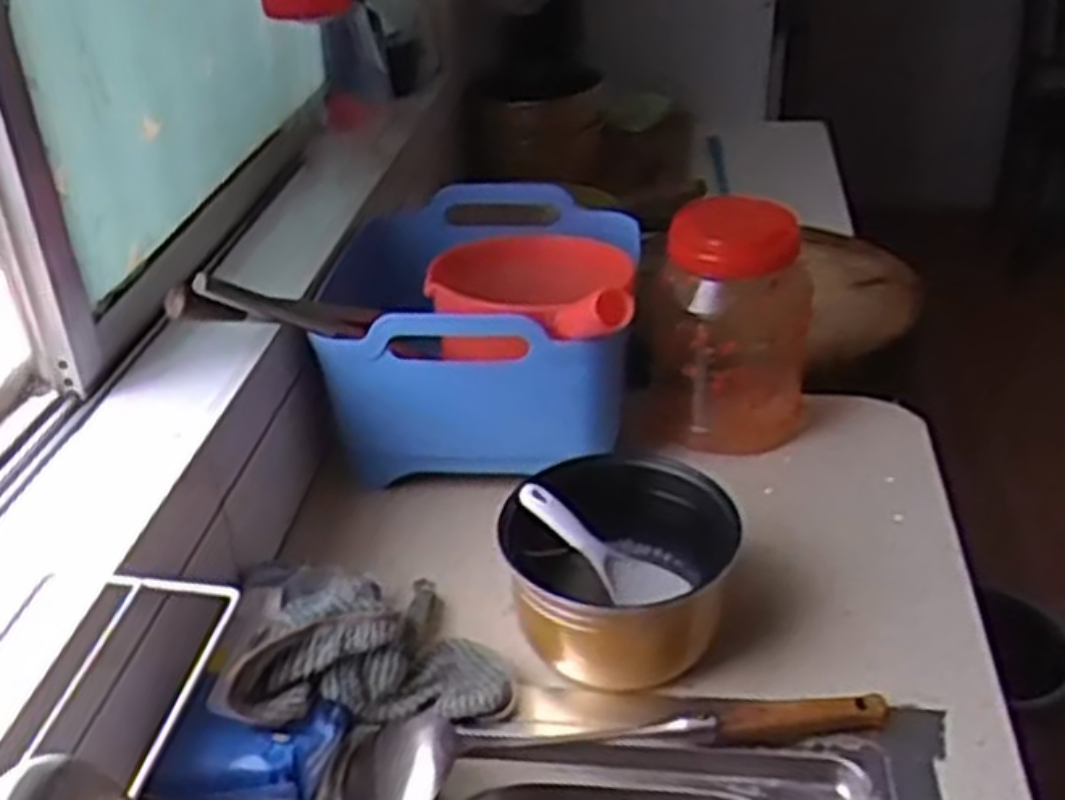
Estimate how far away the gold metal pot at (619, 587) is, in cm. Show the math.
Edges: (496, 532), (743, 532)
True span: about 19.0 cm
Span in the image = 743 - 496 = 247 px
Focal length: about 1110 px
Depth = focal length * true span / span in the image = 1110 * 19.0 / 247 = 85.4 cm
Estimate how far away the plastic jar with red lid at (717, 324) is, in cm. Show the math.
Edges: (727, 194), (727, 454)
True span: about 25.2 cm
Span in the image = 454 - 194 = 260 px
Depth = focal length * true span / span in the image = 1110 * 25.2 / 260 = 107.6 cm
